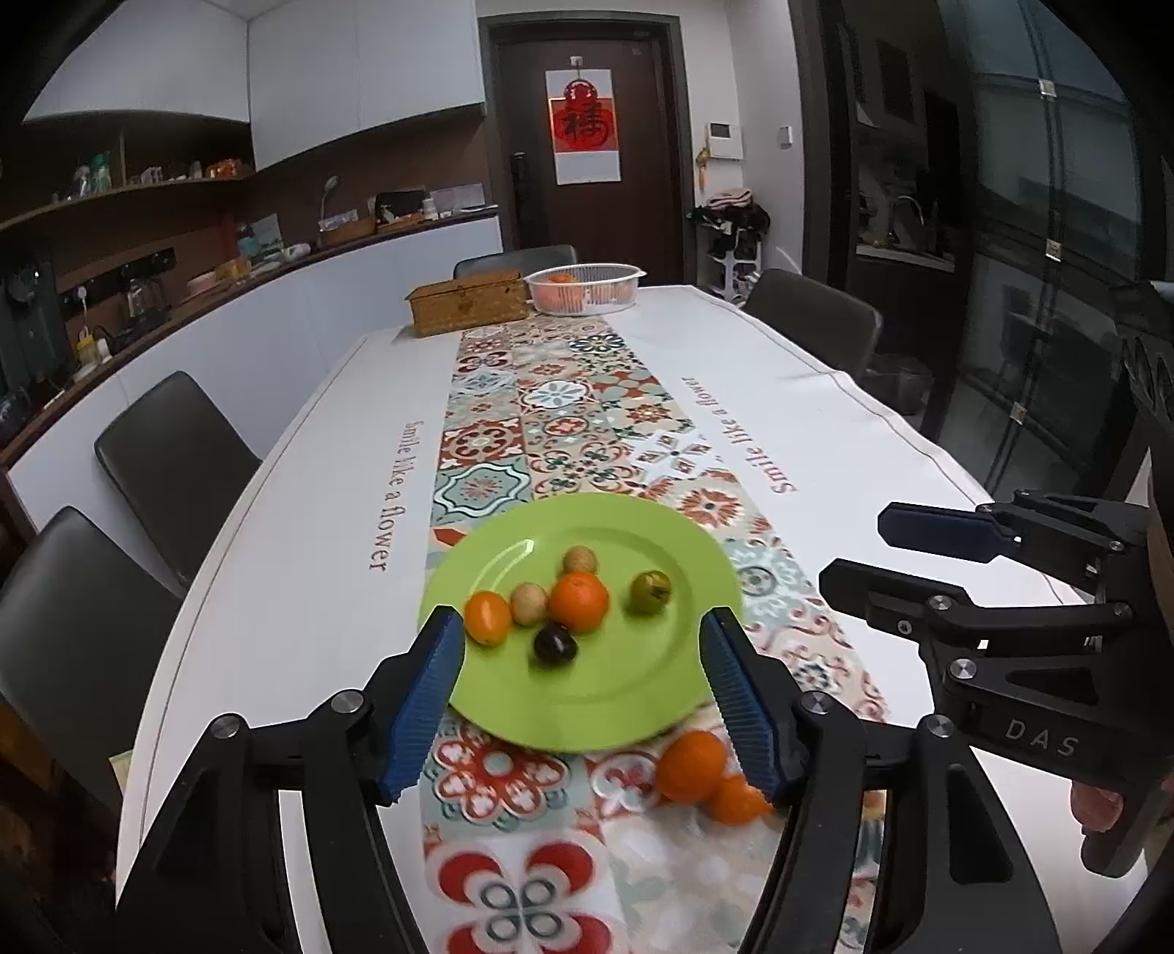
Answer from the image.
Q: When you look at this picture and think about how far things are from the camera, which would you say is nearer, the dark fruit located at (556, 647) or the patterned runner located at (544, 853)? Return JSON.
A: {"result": "patterned runner"}
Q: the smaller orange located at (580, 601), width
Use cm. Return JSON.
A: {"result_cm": 3.7}
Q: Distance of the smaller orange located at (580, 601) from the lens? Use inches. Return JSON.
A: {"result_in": 10.9}
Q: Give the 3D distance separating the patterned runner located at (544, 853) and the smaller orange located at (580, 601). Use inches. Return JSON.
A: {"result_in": 6.1}
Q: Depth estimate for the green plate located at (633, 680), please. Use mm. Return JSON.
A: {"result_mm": 257}
